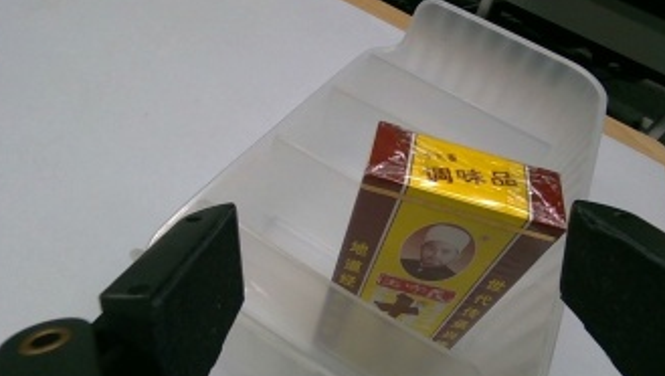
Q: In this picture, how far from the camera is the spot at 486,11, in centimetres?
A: ~157.1 centimeters
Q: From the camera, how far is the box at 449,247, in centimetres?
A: ~13.6 centimeters
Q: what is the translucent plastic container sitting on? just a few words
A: a white surface
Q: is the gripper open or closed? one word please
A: open
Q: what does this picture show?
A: two dark gripper fingers are spread apart over a translucent plastic container holding a yellow and dark red box with a man's portrait and chinese writing on it.
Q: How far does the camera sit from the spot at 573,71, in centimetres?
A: ~25.5 centimeters
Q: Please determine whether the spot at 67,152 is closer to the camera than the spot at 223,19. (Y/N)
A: Y
